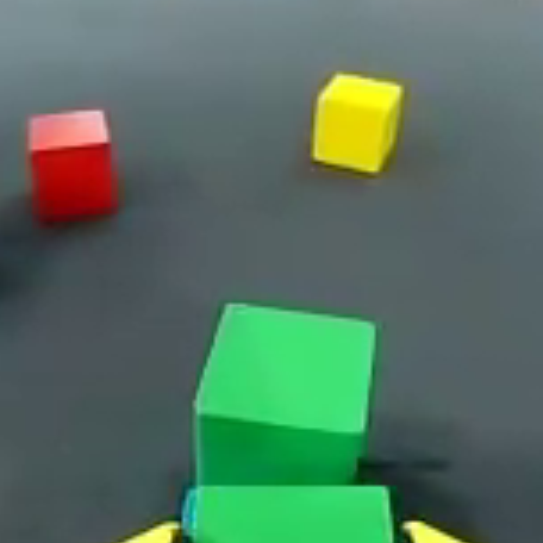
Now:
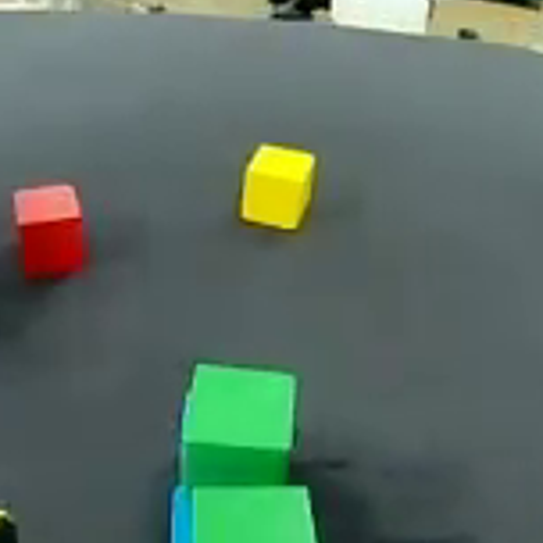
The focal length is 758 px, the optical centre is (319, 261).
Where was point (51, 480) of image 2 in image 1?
[41, 467]
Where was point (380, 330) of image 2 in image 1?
[486, 291]
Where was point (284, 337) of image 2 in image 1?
[362, 296]
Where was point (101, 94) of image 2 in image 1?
[156, 35]
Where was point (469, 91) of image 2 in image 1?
out of view
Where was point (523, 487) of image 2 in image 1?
out of view
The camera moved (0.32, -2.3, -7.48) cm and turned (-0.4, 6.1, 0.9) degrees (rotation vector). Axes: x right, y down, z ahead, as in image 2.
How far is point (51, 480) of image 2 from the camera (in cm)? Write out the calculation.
Same point in image 1: (41, 467)
Lens distortion: too large to triangulate
Estimated depth: about 24.7 cm
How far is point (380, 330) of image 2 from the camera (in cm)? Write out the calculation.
Same point in image 1: (486, 291)
Lens distortion: small
Without the rotation = (486, 291) rotated by (0.4, -6.1, -0.9) degrees = (403, 283)
Disparity in y = 283 - 330 = -47 px
Pixels from centre = 283 - 261 = 22 px
Depth = (focal length * move down - pixels from centre * move ahead) / disparity = (758 * (-2.3) - 22 * (-7.48)) / (-47) = (-1743.4 - (-164.56)) / (-47) = -1578.84 / (-47) = 33.6 cm
